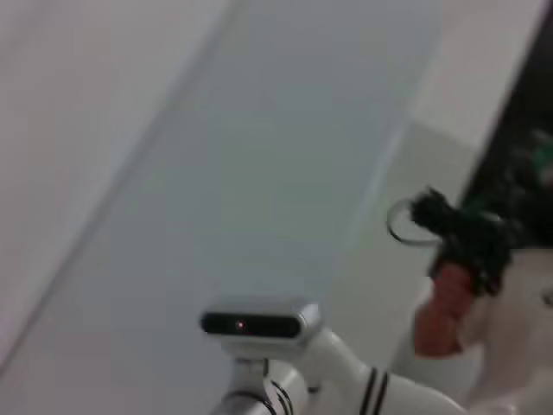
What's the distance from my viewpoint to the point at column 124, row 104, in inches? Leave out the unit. 33.8
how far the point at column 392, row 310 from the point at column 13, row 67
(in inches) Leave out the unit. 26.9
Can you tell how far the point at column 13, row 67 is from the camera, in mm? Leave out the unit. 660
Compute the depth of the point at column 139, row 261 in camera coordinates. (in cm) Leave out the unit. 87.2
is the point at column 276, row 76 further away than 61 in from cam No
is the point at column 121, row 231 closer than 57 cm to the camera No
